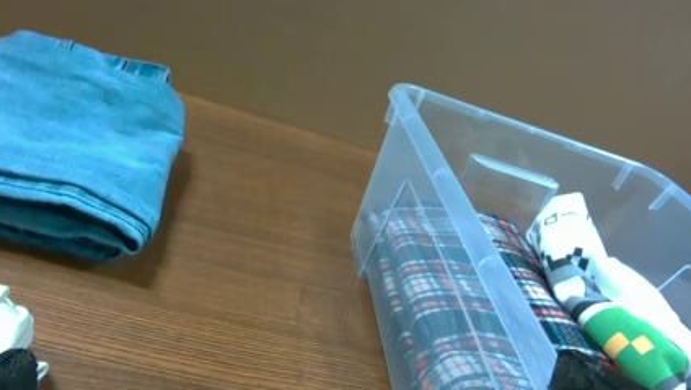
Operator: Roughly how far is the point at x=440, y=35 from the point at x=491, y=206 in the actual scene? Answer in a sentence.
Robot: My estimate is 205 mm.
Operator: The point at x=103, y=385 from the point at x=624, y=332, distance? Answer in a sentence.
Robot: That's roughly 305 mm.
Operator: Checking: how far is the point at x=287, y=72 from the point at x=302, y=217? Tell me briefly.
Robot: roughly 196 mm
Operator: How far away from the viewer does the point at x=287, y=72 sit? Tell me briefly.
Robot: Around 581 mm.
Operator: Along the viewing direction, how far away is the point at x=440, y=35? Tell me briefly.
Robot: Close to 575 mm.
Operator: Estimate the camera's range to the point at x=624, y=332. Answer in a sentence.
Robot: I'd estimate 339 mm.
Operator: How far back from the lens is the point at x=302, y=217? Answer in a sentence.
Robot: That's 463 mm.
